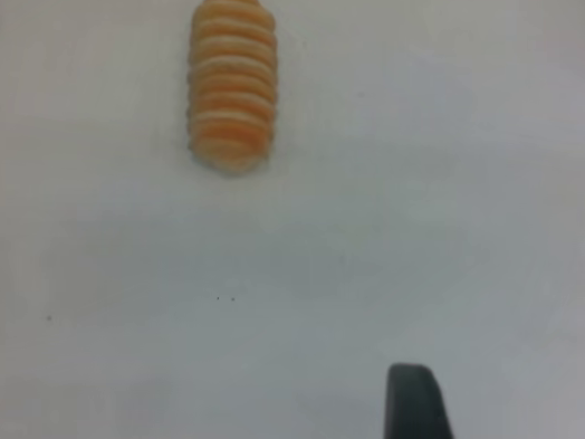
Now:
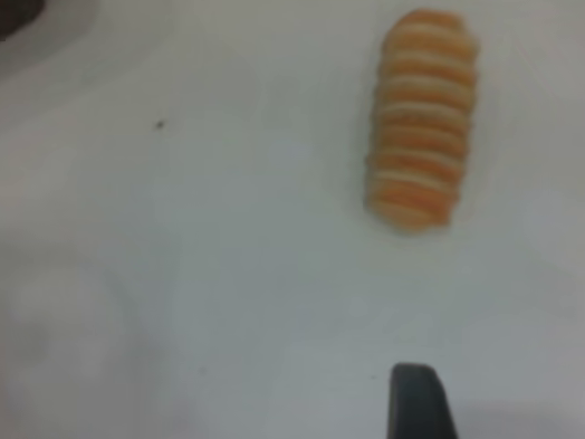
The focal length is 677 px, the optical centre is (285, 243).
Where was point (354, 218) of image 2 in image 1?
[184, 168]
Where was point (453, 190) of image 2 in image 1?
[267, 124]
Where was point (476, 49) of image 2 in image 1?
[272, 21]
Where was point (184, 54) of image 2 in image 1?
[8, 46]
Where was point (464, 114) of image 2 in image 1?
[269, 68]
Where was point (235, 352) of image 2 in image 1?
[78, 297]
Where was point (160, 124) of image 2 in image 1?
out of view
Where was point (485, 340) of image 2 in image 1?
[312, 253]
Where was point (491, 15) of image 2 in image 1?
[284, 2]
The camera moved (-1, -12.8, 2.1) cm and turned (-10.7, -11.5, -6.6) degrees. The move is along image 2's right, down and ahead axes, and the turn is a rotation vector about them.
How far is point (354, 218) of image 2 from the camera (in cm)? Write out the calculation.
In image 1: (184, 168)
Lens distortion: small
With the camera's turn undone = (184, 168) rotated by (10.7, 11.5, 6.6) degrees = (337, 33)
Parallax in y = 33 − 218 = -185 px
Pixels from centre = 33 − 243 = -210 px
Depth = (focal length × move down − pixels from centre × move ahead) ÷ parallax = (677 × (-12.8) − (-210) × 2.1) ÷ (-185) = (-8665.6 − (-441)) ÷ (-185) = -8224.6 ÷ (-185) = 44.5 cm
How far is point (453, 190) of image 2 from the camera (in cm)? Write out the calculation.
In image 1: (267, 124)
Lens distortion: small
With the camera's turn undone = (267, 124) rotated by (10.7, 11.5, 6.6) degrees = (430, -9)
Parallax in y = -9 − 190 = -199 px
Pixels from centre = -9 − 243 = -252 px
Depth = (focal length × move down − pixels from centre × move ahead) ÷ parallax = (677 × (-12.8) − (-252) × 2.1) ÷ (-199) = (-8665.6 − (-529.2)) ÷ (-199) = -8136.4 ÷ (-199) = 40.9 cm
